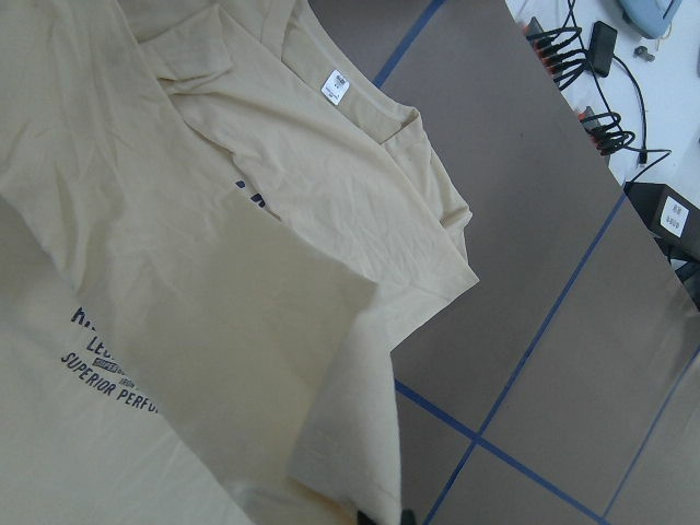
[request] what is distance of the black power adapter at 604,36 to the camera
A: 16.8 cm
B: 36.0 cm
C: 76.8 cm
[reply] C
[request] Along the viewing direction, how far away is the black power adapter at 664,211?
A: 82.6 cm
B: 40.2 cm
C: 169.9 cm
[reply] A
